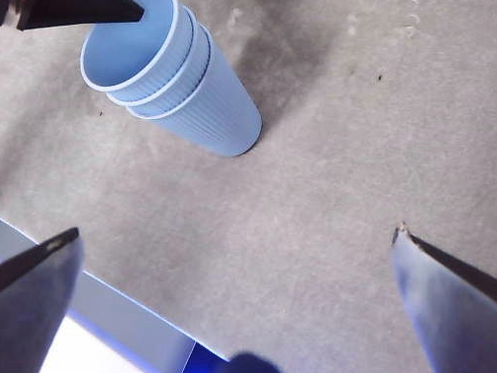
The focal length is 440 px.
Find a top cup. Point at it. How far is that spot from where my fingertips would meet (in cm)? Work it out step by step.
Where the fingertips would meet: pixel (238, 239), depth ≈ 13.4 cm
Top cup: pixel (129, 59), depth ≈ 32.3 cm
Forward = object depth − fingertip depth = 32.3 − 13.4 = 18.9 cm
Right of the fingertips ≈ -8.0 cm
Down from the fingertips ≈ -9.5 cm
Straight-line distance = √(forward² + right² + down²) = √(18.9² + (-8.0)² + (-9.5)²) = 22.6 cm
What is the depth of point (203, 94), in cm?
29.1
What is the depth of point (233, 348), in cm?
34.5
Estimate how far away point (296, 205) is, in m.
0.362
